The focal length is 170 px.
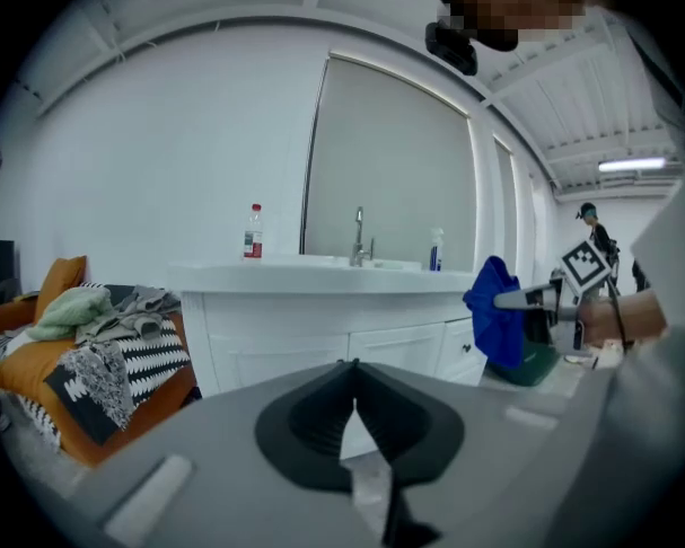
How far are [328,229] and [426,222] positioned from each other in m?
0.710

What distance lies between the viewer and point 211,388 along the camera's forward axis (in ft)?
0.895

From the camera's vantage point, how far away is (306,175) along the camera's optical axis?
33.34 inches

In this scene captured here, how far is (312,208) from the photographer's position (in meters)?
0.923

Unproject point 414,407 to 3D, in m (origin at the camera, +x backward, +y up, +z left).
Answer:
(-0.054, -0.054, -0.029)

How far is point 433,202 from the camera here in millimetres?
1133

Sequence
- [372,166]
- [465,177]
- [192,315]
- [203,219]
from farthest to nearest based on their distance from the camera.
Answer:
1. [465,177]
2. [372,166]
3. [203,219]
4. [192,315]

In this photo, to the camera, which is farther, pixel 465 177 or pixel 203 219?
pixel 465 177

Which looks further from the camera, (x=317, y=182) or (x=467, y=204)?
(x=467, y=204)

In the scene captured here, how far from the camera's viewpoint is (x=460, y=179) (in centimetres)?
120.7

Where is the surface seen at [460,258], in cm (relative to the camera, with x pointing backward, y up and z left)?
(-126.6, 13.4, -100.7)

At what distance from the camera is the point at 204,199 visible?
648mm

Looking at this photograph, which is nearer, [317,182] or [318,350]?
[318,350]

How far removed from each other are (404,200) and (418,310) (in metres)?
0.925

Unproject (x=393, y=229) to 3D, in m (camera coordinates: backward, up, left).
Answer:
(-1.061, 0.292, -0.329)

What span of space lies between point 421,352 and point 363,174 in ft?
3.339

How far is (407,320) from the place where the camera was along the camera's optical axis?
392 millimetres

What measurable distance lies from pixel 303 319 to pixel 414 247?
102.2cm

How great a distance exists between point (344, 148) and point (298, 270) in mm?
1025

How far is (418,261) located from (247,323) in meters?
1.117

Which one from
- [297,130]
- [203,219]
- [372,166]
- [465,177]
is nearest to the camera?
[203,219]

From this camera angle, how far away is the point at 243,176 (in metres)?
0.689

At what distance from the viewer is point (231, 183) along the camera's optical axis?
677 millimetres
